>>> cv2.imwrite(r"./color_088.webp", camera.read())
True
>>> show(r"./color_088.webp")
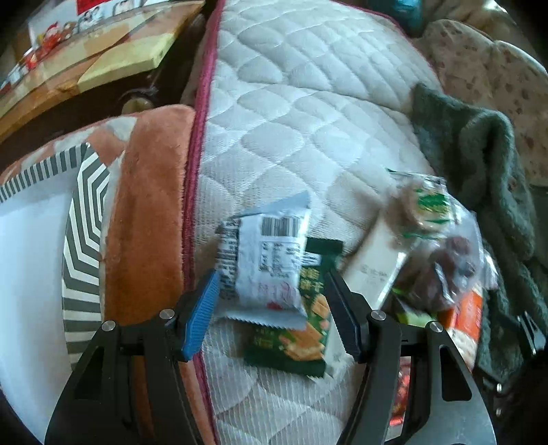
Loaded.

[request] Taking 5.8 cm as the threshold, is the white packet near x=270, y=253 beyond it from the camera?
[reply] Yes.
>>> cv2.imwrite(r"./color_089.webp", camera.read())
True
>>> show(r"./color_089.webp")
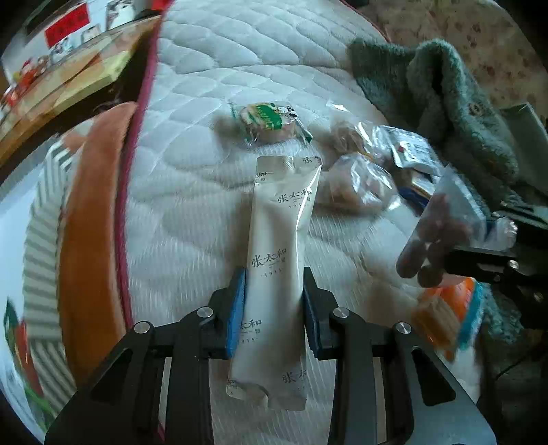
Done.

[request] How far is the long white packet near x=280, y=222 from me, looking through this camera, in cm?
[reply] 11.8 cm.
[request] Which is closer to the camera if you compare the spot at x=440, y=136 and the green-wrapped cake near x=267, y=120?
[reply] The green-wrapped cake near x=267, y=120.
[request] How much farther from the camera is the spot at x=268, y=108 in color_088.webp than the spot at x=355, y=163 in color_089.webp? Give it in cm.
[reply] 6.7 cm.
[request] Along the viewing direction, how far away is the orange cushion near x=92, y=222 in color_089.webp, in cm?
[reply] 12.4 cm.
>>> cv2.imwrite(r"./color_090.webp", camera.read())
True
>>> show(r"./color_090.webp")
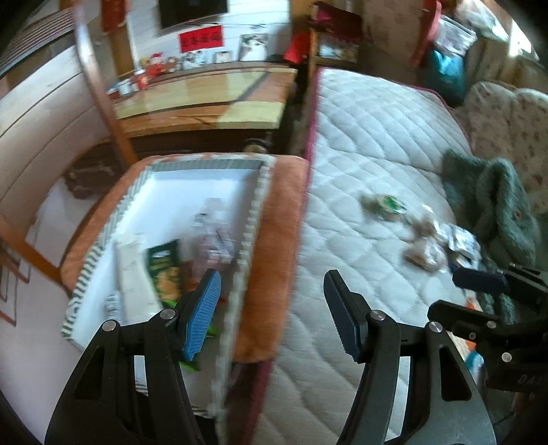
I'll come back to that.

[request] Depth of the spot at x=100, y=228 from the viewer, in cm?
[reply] 29.5 cm.
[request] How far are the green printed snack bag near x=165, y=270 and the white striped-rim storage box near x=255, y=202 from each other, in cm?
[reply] 14.0 cm.
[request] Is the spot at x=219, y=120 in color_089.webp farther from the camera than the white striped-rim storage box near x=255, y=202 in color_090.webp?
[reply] No.
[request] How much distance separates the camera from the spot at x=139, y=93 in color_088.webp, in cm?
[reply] 28.6 cm.
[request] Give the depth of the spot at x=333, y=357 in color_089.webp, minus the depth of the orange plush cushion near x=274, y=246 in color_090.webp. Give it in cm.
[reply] -19.9 cm.
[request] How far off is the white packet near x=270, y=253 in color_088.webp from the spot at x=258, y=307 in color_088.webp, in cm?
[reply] 2.9 cm.
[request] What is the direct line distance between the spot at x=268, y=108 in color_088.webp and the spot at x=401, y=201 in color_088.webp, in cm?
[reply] 17.5 cm.
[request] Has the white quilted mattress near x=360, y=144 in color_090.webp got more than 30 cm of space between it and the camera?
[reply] Yes.
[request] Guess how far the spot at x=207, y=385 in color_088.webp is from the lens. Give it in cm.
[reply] 11.3 cm.
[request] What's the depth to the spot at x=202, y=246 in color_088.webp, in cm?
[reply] 14.9 cm.
